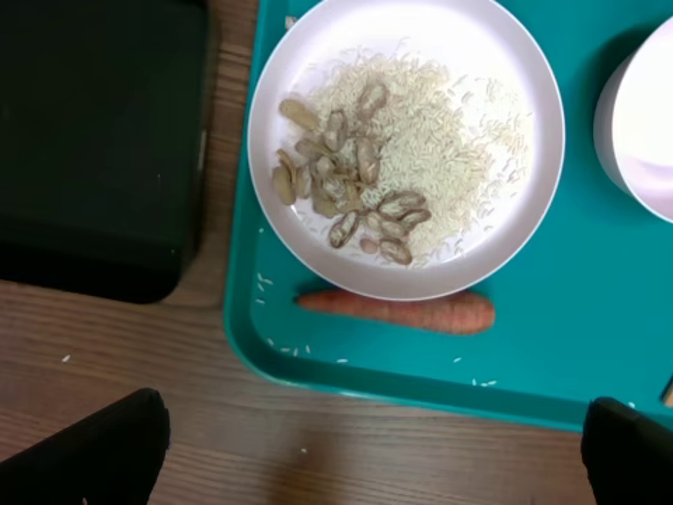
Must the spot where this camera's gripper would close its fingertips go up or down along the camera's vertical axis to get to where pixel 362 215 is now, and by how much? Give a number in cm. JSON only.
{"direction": "up", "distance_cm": 5.7}

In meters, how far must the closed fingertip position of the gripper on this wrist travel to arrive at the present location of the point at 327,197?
0.193

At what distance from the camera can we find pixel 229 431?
1.121ft

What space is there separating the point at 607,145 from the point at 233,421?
0.307 meters

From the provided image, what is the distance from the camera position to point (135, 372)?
33.5 centimetres

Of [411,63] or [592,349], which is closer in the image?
[411,63]

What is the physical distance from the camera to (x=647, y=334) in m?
0.300

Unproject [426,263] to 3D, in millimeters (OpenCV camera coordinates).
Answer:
(60, 7, 295)

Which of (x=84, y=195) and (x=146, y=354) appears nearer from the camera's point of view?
(x=84, y=195)

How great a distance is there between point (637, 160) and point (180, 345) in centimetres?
32.8

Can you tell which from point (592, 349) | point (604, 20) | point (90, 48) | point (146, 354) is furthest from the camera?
point (146, 354)

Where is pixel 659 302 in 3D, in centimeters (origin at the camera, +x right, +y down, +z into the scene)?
(22.3, 3.4, 29.4)

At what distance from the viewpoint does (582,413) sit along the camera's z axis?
1.021 feet

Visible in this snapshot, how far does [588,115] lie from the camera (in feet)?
0.887

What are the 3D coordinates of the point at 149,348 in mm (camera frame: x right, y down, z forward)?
(-130, 67, 330)

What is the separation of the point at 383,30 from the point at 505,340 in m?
0.216

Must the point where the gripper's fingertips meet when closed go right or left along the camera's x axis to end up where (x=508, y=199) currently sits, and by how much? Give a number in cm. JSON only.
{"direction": "right", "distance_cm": 10.2}

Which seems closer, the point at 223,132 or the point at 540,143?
the point at 540,143

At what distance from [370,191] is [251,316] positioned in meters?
0.120

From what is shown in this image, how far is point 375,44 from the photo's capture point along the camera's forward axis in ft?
0.878

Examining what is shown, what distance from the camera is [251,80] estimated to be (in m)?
0.269

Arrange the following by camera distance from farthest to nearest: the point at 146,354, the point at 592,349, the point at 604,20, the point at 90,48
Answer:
the point at 146,354 > the point at 592,349 > the point at 90,48 > the point at 604,20

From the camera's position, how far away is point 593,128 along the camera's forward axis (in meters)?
0.271

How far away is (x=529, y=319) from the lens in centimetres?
30.3

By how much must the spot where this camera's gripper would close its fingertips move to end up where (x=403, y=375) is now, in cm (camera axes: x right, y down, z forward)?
(4.0, 5.2, 22.3)

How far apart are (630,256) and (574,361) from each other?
3.25 inches

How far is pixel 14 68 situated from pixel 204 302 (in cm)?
18.1
